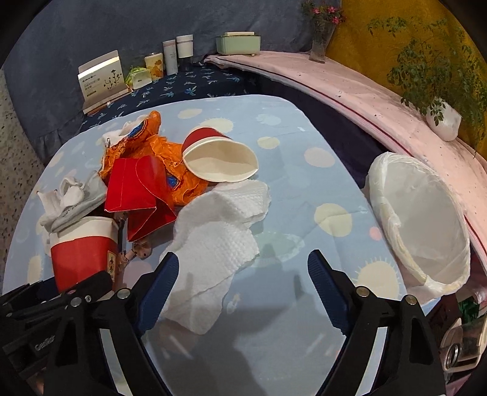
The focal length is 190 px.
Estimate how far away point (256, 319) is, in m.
0.133
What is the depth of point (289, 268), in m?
0.161
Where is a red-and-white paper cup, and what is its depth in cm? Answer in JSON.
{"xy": [217, 158], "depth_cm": 19.2}
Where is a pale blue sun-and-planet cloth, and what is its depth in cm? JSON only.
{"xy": [273, 340], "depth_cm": 12.2}
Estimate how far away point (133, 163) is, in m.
0.166
